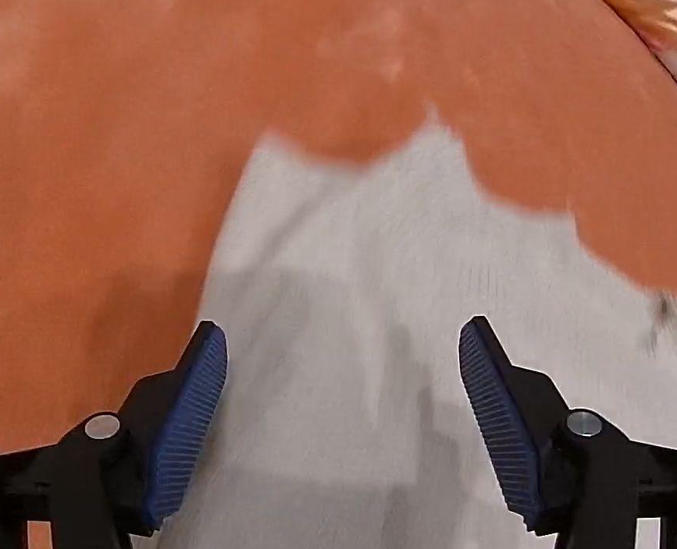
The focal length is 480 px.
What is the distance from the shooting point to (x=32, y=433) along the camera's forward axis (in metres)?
0.138

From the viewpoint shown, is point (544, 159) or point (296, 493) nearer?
point (296, 493)

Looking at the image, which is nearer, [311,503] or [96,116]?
[311,503]

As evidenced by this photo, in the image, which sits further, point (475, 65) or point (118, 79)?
point (475, 65)

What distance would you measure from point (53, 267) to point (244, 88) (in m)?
0.136

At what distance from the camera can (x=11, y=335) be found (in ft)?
0.474

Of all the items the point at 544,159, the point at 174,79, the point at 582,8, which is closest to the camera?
the point at 174,79

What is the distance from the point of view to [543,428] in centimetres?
8.1

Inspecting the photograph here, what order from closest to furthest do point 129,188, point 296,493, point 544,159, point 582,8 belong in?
1. point 296,493
2. point 129,188
3. point 544,159
4. point 582,8

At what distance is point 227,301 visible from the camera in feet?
0.570

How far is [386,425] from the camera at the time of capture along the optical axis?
0.589ft

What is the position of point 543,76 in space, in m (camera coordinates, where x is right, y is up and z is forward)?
(0.205, 0.192, 0.418)

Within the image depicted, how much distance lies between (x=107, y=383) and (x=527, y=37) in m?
0.497

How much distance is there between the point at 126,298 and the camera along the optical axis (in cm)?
17.1

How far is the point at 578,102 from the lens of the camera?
1.423 ft

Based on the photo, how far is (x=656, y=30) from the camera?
714 mm

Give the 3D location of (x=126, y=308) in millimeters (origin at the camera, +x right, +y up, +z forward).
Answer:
(-79, -14, 170)

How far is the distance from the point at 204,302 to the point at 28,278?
69mm

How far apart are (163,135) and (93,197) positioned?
0.047 m

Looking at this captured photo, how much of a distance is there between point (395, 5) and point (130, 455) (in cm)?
37.4

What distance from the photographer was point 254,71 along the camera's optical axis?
0.803ft

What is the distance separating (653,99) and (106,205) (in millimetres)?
759

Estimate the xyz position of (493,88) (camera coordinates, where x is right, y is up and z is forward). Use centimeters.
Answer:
(12.7, 14.9, 35.8)
